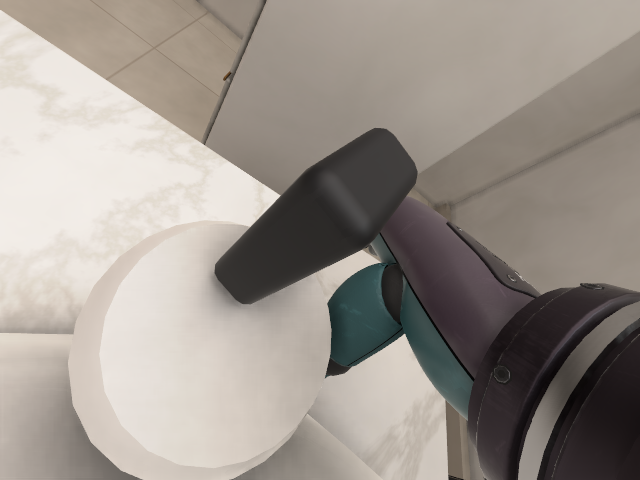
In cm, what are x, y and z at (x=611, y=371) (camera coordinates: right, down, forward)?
(4.9, 2.2, 4.5)

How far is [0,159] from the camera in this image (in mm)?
194

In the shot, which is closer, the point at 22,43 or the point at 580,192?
the point at 22,43

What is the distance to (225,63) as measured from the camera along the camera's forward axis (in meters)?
1.479

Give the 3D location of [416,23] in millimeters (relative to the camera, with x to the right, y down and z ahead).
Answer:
(155, -348, 434)

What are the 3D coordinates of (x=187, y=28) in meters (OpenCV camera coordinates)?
(-0.692, -1.105, 1.409)

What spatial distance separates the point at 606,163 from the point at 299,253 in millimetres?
2173

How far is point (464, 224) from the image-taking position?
81.22 inches

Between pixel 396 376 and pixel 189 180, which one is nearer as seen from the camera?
pixel 189 180

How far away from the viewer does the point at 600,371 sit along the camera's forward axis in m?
0.048

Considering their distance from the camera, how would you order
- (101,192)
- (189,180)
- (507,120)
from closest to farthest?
1. (101,192)
2. (189,180)
3. (507,120)

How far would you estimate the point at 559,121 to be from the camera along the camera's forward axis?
159.8 cm

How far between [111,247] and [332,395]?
24.3 centimetres

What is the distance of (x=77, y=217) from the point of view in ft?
0.681

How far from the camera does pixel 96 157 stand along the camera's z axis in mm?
231

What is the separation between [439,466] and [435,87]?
1.924 ft

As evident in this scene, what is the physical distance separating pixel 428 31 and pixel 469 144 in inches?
65.11

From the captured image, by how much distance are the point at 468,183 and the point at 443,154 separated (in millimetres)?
1724

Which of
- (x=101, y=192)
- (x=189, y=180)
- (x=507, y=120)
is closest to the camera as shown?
(x=101, y=192)

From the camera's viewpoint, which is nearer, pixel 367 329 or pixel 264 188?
pixel 367 329

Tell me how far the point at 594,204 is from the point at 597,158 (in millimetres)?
319

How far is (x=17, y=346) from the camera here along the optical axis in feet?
0.416

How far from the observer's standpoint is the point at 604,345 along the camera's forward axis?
49mm
